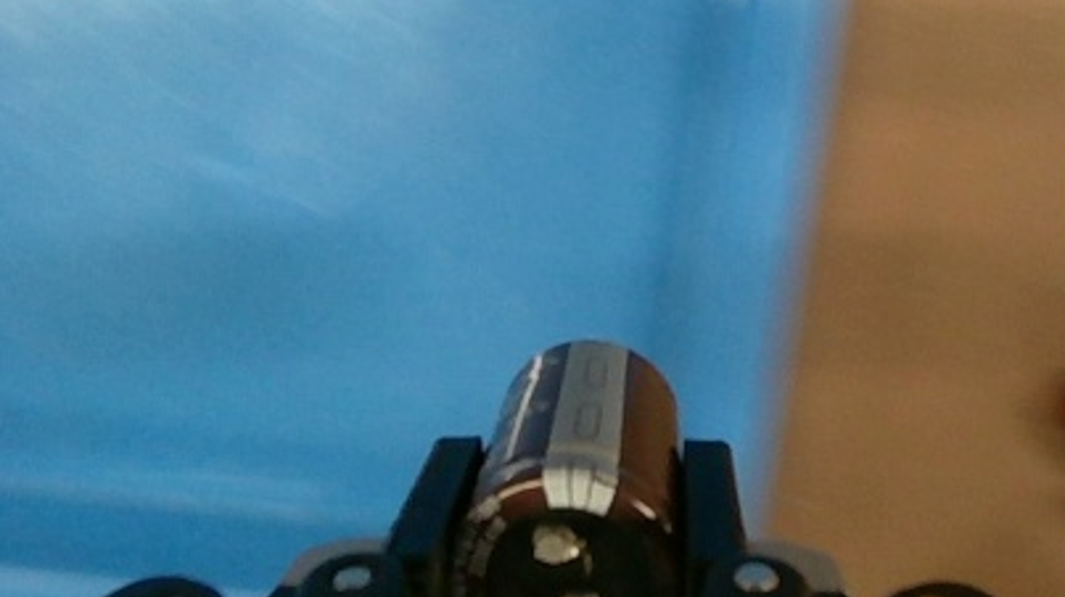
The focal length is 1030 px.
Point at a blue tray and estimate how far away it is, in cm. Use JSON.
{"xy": [284, 59], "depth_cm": 29.6}
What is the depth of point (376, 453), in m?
0.319
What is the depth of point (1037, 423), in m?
0.329
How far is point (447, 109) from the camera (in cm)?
30.1
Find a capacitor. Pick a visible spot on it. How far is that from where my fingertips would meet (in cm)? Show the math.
Where the fingertips would meet: pixel (578, 535), depth ≈ 16.4 cm
Capacitor: pixel (566, 574), depth ≈ 12.8 cm
Forward = object depth − fingertip depth = 12.8 − 16.4 = -3.6 cm
Right of the fingertips ≈ 0.1 cm
Down from the fingertips ≈ -0.9 cm
Total distance = √(forward² + right² + down²) = √((-3.6)² + 0.1² + (-0.9)²) = 3.7 cm
